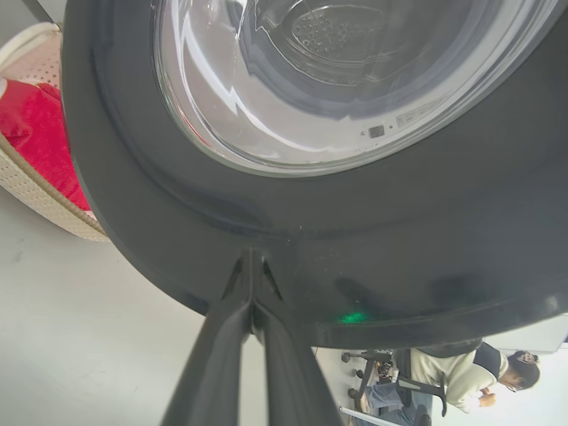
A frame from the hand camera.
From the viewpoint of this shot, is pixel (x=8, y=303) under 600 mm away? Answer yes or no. Yes
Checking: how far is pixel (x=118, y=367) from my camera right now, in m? About 0.481 m
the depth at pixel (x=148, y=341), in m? About 0.557 m
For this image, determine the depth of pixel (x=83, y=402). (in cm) About 41.0 cm
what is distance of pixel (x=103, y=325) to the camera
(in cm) About 47.6 cm
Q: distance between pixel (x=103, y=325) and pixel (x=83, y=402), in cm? About 12.0 cm
